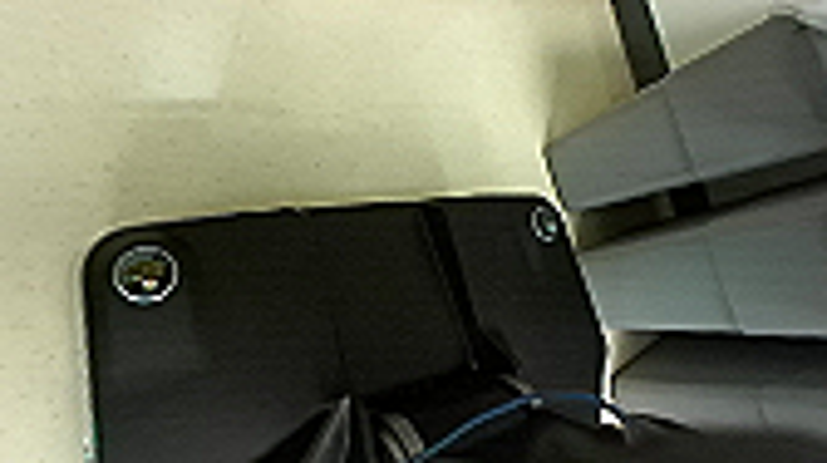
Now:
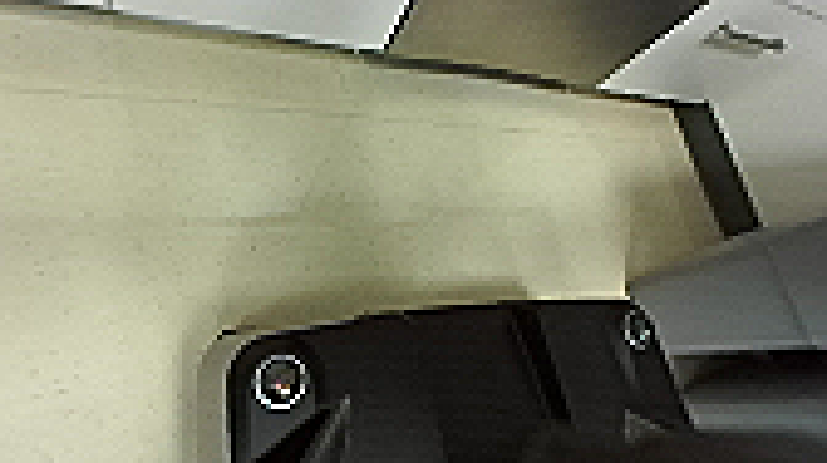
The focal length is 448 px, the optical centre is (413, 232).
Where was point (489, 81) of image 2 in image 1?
out of view
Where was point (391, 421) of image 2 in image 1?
[278, 313]
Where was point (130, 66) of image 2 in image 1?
out of view
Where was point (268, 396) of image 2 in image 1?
[128, 288]
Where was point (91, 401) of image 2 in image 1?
out of view
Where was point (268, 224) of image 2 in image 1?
[161, 126]
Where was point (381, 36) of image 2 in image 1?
out of view
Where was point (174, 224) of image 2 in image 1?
[46, 124]
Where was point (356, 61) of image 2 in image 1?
out of view
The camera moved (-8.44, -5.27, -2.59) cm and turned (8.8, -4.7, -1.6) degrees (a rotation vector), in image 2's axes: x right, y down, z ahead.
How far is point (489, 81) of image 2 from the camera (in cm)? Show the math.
Same point in image 1: out of view, so can't triangulate
Estimated depth ~ 118.9 cm
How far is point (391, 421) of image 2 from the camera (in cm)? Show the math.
Same point in image 1: (278, 313)
Lens distortion: small
Without the rotation = (278, 313) rotated by (-8.8, 4.7, 1.6) degrees = (310, 381)
Disparity in x = 310 - 391 = -81 px
Pixels from centre = 310 - 413 = -103 px
Depth = (focal length * move right - pixels from centre * move ahead) / disparity = (448 * (-8.44) - (-103) * (-2.59)) / (-81) = (-3781.12 - 266.77) / (-81) = -4047.89 / (-81) = 50.0 cm
